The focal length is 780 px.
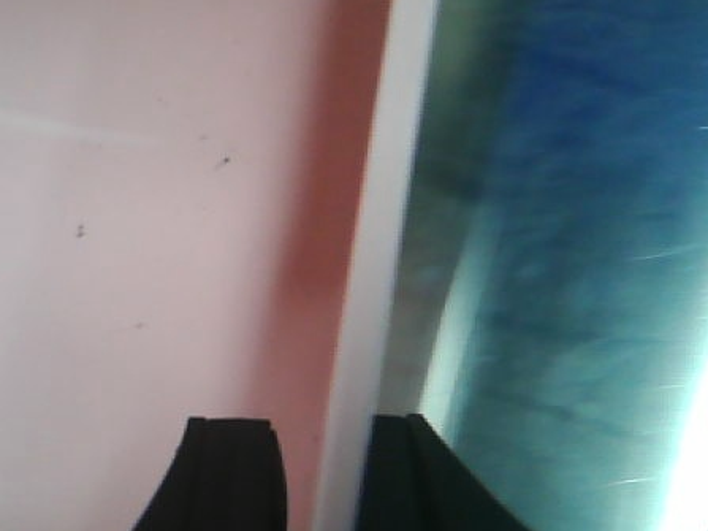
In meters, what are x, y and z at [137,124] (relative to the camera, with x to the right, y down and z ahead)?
(-0.056, -0.036, 0.198)

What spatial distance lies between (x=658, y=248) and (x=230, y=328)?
113 mm

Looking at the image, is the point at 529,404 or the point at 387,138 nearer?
the point at 387,138

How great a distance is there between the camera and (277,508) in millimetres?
89

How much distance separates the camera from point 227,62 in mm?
199

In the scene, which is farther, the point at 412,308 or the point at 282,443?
the point at 412,308

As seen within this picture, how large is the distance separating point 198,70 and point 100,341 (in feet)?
0.24

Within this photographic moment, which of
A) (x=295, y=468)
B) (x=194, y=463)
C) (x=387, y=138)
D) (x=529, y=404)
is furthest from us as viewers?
(x=529, y=404)

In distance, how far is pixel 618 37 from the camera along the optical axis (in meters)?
0.22

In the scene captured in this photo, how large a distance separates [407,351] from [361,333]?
93 mm

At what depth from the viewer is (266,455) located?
0.10 metres

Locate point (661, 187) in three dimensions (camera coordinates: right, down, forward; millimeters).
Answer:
(80, -20, 214)

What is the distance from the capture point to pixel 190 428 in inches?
4.16

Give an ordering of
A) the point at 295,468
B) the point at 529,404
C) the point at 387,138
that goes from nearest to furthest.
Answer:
the point at 387,138, the point at 295,468, the point at 529,404

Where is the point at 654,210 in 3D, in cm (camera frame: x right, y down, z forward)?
(7.9, -1.5, 21.3)

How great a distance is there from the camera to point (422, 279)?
0.699 ft

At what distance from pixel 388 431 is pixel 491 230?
11.9 cm

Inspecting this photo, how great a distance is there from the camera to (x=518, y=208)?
215mm

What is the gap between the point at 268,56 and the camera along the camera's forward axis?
200 mm

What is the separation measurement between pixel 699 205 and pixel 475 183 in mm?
57

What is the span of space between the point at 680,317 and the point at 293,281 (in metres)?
0.10

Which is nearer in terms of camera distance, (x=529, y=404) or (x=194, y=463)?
(x=194, y=463)

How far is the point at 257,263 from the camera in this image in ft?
0.64
